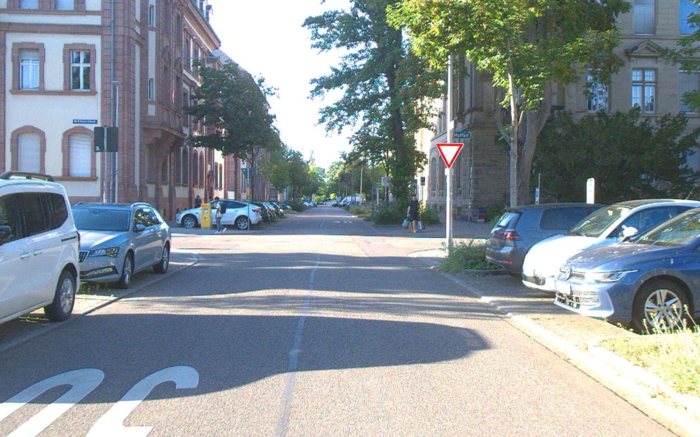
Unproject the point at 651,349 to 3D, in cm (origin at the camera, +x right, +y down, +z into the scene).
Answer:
(278, 116, 653)

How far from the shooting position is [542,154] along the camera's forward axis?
36.7m

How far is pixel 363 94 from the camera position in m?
48.6

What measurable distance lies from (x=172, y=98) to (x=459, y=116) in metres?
19.0

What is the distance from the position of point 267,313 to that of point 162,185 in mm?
38682

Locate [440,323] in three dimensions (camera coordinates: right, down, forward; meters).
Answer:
(1.16, 1.28, 9.15)

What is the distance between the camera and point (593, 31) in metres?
16.6

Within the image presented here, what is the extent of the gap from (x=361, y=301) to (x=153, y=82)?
34.2 metres

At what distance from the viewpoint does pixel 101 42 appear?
126 ft

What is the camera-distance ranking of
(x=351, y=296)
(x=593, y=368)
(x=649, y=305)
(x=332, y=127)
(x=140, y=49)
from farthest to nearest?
(x=332, y=127) > (x=140, y=49) > (x=351, y=296) > (x=649, y=305) > (x=593, y=368)

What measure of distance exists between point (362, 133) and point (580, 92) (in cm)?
1460

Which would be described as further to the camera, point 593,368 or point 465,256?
point 465,256

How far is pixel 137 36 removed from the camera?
130 feet

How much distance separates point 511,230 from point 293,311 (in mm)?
5132

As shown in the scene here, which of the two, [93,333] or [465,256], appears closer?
[93,333]

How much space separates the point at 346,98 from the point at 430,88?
7.71 meters

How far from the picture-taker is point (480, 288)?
1283 cm

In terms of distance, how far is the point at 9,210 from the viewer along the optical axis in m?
8.27

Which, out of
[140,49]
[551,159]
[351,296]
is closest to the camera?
[351,296]

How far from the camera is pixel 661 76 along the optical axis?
158 ft

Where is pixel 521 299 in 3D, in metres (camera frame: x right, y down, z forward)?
(2.70, 1.22, 11.21)

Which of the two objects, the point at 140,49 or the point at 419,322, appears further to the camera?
the point at 140,49

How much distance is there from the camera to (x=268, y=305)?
10571 millimetres
